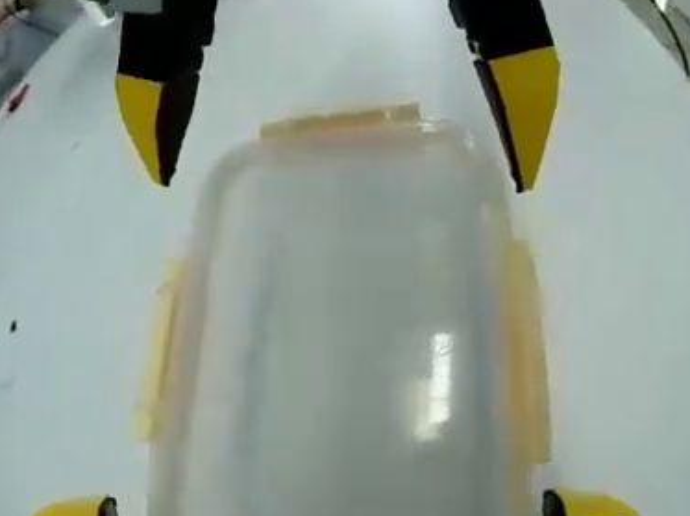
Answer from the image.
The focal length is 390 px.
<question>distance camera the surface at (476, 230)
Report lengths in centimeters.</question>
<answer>19 centimeters</answer>
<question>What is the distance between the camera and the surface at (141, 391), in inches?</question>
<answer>8 inches</answer>
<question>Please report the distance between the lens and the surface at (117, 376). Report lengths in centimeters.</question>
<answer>20 centimeters</answer>
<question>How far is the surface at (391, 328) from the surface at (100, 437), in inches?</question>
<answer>7 inches</answer>
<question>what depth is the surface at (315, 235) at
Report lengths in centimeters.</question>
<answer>21 centimeters</answer>
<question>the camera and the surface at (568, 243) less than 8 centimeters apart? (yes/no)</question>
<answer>no</answer>
